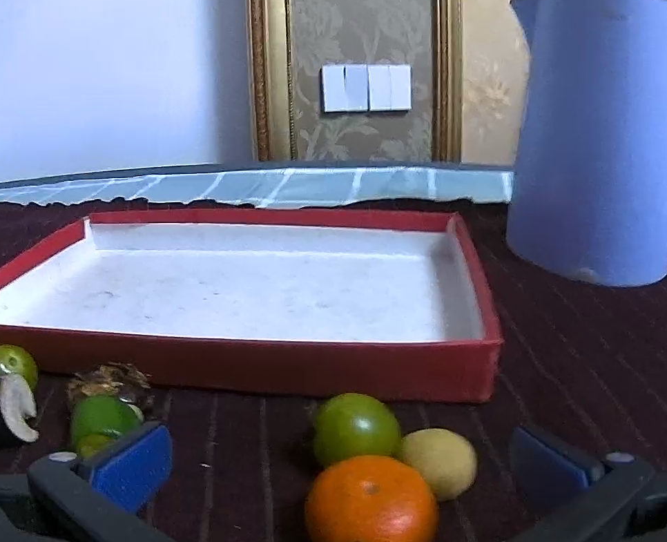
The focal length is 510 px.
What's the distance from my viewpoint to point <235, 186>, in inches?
Approximately 24.8 in
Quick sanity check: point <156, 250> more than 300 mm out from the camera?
Yes
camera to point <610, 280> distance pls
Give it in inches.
Approximately 13.7 in
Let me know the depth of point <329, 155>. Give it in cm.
Approximately 99.7 cm
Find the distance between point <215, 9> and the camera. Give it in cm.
Approximately 93.2 cm
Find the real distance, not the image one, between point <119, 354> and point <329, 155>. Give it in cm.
Approximately 80.9 cm
